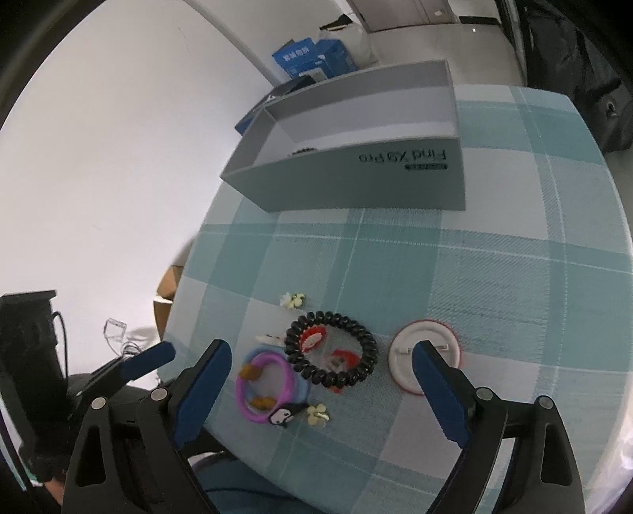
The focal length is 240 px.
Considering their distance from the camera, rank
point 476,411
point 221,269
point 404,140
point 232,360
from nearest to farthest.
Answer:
point 476,411
point 404,140
point 232,360
point 221,269

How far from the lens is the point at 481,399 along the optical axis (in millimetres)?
63

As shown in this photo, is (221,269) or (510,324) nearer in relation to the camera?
(510,324)

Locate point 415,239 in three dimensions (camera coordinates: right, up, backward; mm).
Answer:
(59, 22, -149)

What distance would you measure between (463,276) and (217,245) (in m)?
0.246

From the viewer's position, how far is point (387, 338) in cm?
13.7

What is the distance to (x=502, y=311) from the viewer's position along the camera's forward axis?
0.107m

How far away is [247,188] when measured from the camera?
19.2cm

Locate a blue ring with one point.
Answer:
[304,390]

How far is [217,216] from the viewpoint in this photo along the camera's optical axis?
285 millimetres

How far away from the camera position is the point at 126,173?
2.039 ft

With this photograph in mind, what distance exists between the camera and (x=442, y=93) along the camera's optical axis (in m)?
0.133

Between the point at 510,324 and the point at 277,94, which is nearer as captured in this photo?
the point at 510,324

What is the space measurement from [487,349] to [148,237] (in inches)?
40.46

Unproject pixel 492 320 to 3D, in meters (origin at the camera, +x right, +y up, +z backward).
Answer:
(0.092, -0.025, -0.108)

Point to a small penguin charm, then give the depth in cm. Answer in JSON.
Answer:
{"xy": [283, 415], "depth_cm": 13.2}

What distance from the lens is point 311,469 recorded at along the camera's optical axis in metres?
0.126

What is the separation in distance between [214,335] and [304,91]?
244 mm

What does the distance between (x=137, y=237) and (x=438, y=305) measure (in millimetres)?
992
